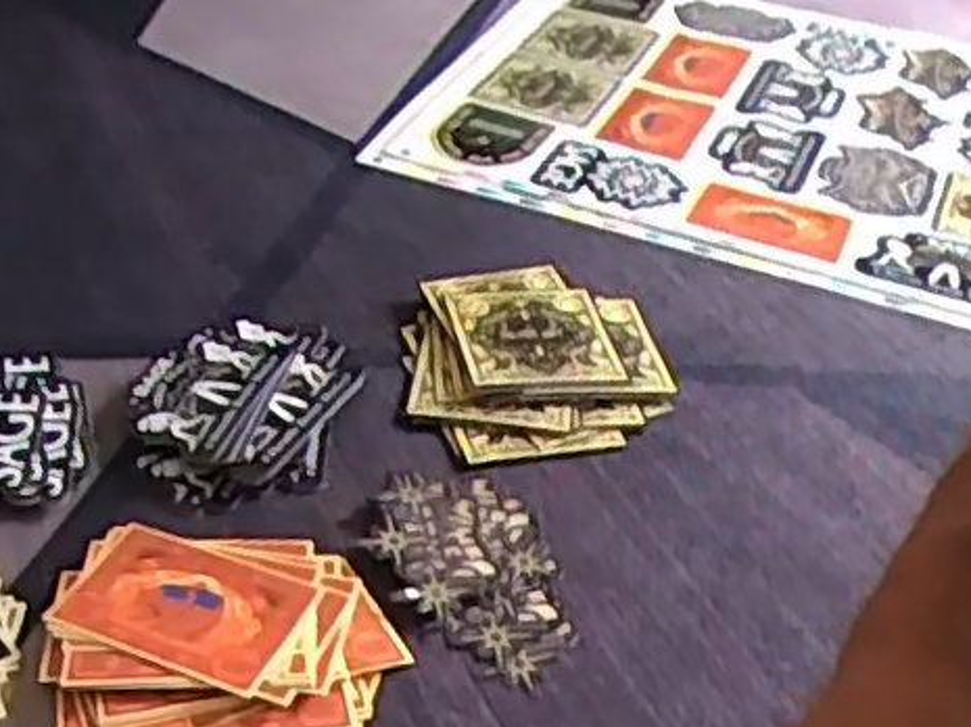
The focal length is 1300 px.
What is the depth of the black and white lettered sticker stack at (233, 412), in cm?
53.6
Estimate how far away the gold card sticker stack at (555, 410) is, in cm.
57.0
